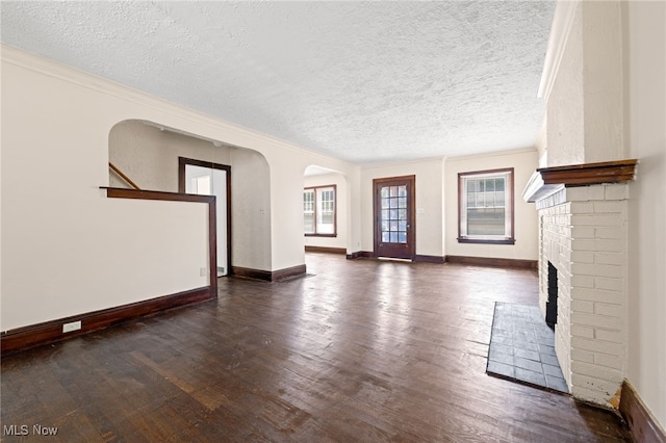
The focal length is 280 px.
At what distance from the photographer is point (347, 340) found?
8.63 ft

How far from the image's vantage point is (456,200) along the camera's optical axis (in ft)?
23.0

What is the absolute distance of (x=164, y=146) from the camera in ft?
15.6

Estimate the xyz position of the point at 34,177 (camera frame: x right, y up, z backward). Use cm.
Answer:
(-276, 41, -256)

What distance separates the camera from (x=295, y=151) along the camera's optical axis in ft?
19.0

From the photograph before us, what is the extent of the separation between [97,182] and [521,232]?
756cm

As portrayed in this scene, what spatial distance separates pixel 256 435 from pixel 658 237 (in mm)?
2182

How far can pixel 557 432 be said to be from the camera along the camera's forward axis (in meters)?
1.47

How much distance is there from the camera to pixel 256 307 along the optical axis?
3662mm

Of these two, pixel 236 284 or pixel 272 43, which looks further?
pixel 236 284

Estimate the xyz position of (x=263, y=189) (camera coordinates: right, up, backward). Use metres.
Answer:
(-1.33, 0.61, -5.32)

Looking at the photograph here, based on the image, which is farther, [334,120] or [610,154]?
[334,120]

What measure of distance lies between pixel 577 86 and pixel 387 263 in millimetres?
5658

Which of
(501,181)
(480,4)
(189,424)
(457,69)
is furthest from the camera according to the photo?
(501,181)

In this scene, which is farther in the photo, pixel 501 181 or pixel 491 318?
pixel 501 181

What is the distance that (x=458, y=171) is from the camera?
6.96 metres

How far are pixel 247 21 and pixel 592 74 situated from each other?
2333 mm

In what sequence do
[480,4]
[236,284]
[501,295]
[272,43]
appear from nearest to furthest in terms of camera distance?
[480,4] < [272,43] < [501,295] < [236,284]

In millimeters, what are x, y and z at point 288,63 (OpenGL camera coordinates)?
(-431, 1538, -2701)

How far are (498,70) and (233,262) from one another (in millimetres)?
5396

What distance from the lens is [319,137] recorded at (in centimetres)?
519

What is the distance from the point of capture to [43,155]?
2.61 m

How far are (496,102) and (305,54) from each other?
8.62 ft
